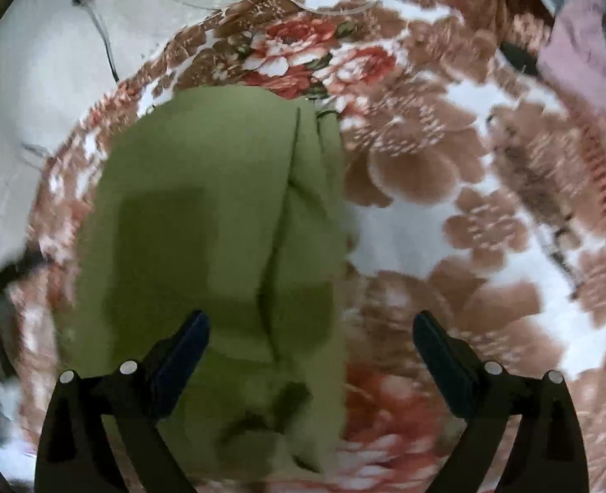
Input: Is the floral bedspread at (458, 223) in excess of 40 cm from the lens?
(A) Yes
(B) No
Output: (B)
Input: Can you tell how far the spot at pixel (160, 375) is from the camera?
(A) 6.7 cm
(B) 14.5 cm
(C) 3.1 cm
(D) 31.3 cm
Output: (A)
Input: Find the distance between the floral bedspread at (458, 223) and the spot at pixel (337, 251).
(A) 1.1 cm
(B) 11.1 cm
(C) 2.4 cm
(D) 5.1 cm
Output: (B)
